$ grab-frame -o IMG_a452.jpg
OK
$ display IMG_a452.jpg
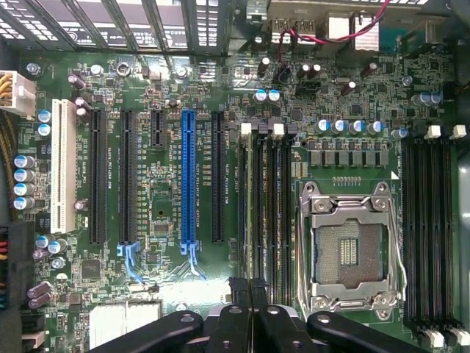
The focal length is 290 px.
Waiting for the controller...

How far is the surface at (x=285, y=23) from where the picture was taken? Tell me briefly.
Approximately 0.197m.
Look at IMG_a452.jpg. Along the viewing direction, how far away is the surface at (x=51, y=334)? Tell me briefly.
0.196m from the camera.
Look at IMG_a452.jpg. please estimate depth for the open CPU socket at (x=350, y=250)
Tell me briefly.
I'd say 0.214m.
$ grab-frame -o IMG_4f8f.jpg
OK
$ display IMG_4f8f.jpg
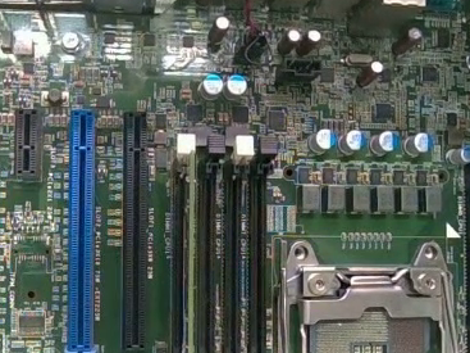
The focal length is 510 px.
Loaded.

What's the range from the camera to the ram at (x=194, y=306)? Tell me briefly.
I'd estimate 0.196m.
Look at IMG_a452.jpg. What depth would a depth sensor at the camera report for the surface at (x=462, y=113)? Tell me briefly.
Depth: 0.223m.
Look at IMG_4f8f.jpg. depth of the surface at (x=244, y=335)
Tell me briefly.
It's roughly 0.200m from the lens.
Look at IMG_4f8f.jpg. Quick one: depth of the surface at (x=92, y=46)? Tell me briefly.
Roughly 0.205m from the viewpoint.
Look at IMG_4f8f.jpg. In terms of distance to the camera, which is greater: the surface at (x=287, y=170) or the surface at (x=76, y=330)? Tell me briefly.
It would be the surface at (x=287, y=170).
